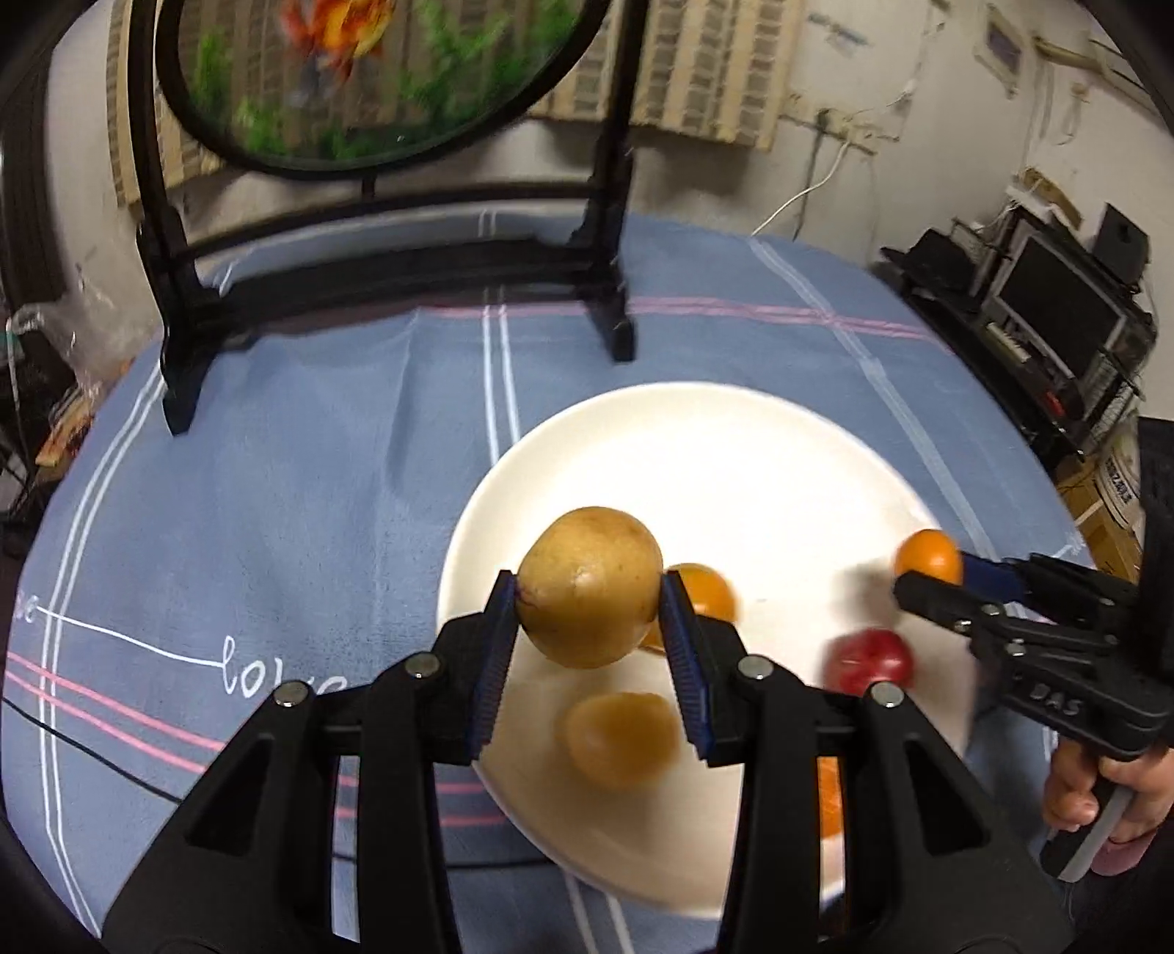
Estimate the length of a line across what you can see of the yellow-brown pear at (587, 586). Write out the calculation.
True size ≈ 4.6 cm
Opposite edges: (575, 668), (599, 506)
Apparent size = √((599 − 575)² + (668 − 506)²) = 164 px
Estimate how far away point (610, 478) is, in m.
0.22
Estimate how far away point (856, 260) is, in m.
1.02
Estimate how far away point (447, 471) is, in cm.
22.5
